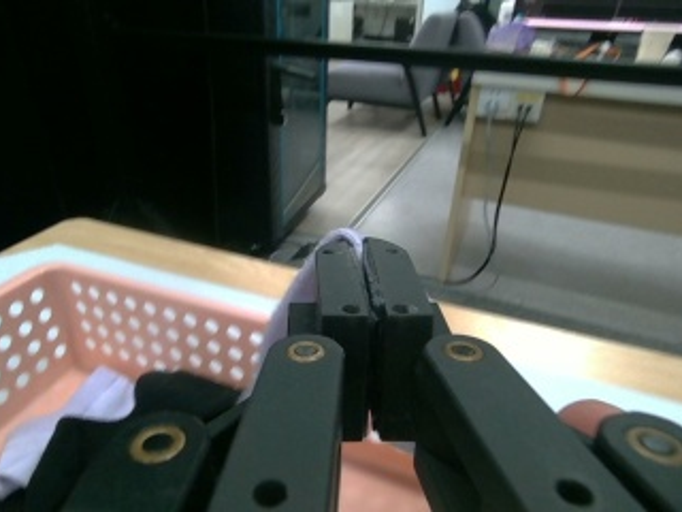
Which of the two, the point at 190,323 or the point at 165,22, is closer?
the point at 190,323

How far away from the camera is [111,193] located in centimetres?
141.2

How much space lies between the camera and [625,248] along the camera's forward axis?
1865 millimetres

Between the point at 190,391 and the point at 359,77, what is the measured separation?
121.34 inches

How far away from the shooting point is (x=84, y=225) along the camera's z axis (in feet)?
1.792

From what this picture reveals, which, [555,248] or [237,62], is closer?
[237,62]

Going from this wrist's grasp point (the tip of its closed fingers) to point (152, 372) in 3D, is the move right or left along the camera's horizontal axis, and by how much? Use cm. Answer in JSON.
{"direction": "left", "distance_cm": 11.9}

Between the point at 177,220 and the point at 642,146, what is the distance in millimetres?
1351

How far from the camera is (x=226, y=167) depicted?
4.696 feet

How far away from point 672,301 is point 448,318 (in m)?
1.520

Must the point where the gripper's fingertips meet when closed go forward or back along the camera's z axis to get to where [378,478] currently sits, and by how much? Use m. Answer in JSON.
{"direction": "forward", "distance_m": 0.150}

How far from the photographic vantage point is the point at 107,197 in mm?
1413

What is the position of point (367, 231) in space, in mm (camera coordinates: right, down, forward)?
(105, -100, 1893)

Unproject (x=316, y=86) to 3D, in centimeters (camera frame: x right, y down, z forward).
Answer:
(-9.7, -65.5, 178.3)

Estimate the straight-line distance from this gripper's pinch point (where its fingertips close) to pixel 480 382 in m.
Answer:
0.053

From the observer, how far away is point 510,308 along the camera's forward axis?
60.07 inches

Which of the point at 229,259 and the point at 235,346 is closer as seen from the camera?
the point at 235,346

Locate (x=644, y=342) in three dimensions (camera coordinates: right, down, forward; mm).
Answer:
(888, 253, 1389)

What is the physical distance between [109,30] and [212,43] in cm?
33.1

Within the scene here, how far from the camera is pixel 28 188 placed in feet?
3.860

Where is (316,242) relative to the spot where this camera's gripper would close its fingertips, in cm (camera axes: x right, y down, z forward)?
(-10.2, -6.1, 169.6)

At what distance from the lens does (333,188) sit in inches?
89.15

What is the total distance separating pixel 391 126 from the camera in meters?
3.216

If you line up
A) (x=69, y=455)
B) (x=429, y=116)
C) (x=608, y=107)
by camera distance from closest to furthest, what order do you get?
(x=69, y=455), (x=608, y=107), (x=429, y=116)

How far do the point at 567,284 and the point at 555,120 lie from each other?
647 millimetres

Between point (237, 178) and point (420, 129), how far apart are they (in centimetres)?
195.4

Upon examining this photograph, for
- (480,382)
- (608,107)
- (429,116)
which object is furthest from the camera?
(429,116)
